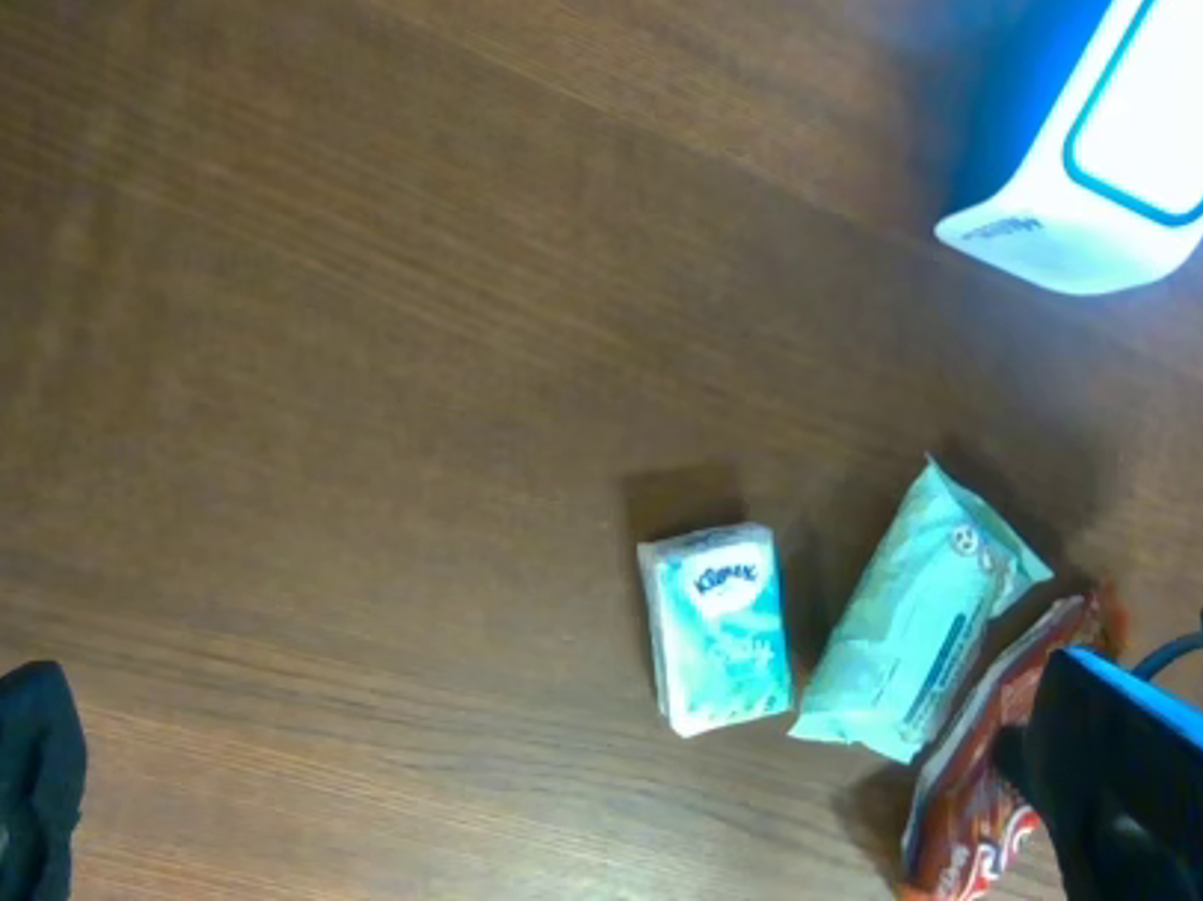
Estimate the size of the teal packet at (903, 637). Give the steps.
Physical size ≈ 11.9 cm
Endpoints: (831, 740), (993, 513)
Size in pixels = √((993 - 831)² + (740 - 513)²) = 279 px
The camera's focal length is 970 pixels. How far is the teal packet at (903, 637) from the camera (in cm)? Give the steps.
Depth = focal length × physical size / size in pixels = 970 × 11.9 / 279 = 41.4 cm
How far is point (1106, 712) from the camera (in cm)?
8.1
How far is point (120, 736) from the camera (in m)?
0.360
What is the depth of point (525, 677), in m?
0.395
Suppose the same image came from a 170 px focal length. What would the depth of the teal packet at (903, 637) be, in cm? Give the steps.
Depth = focal length × physical size / size in pixels = 170 × 11.9 / 279 = 7.3 cm
